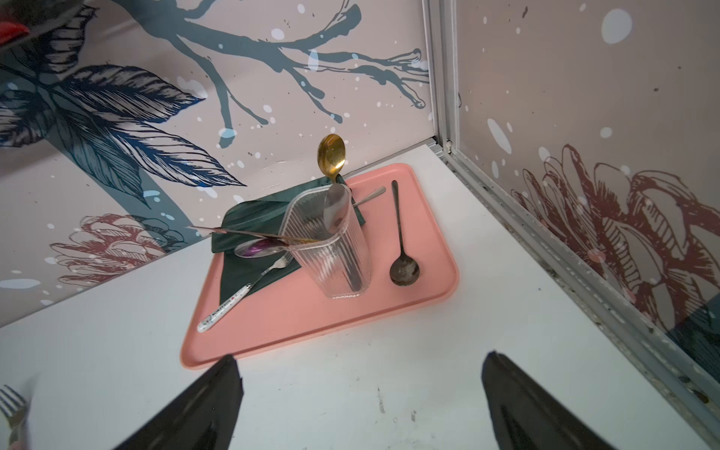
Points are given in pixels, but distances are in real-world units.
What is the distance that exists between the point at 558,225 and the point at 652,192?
0.13m

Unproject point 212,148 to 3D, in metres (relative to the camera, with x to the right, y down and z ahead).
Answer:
(-0.285, -0.133, 0.483)

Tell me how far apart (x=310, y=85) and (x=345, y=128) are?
0.10 meters

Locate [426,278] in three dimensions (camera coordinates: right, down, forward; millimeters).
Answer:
(82, 65, 318)

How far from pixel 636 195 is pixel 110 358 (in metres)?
0.69

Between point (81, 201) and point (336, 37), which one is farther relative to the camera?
point (81, 201)

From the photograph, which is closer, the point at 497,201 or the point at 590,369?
the point at 590,369

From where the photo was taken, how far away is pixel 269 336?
0.33 meters

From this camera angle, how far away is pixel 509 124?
0.37 metres

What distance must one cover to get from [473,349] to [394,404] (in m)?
0.10

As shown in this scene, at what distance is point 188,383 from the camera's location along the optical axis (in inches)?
12.68

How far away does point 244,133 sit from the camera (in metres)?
0.48

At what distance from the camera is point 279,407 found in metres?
0.27

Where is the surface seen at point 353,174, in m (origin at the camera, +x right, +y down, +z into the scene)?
(-0.016, -0.099, 0.552)

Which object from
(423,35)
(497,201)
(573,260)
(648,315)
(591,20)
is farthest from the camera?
(423,35)

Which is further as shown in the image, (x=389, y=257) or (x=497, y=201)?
(x=497, y=201)

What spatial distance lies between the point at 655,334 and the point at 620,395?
0.330 feet

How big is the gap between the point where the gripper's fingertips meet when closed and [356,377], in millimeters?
206

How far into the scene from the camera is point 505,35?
1.040 feet

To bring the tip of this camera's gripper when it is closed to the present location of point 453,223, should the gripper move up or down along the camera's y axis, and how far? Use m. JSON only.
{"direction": "up", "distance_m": 0.049}

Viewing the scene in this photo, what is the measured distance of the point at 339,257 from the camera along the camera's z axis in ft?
0.92

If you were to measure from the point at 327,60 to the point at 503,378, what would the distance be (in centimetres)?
50.0

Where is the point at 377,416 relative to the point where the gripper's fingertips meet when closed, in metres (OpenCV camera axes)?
(0.015, 0.125, 0.150)

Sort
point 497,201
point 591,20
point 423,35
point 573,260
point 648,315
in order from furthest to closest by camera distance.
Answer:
1. point 423,35
2. point 497,201
3. point 573,260
4. point 648,315
5. point 591,20

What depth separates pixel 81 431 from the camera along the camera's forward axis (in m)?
0.32

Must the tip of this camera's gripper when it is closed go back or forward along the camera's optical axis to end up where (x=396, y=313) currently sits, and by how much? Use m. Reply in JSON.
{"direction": "forward", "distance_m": 0.207}

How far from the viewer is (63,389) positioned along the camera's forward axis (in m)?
0.37
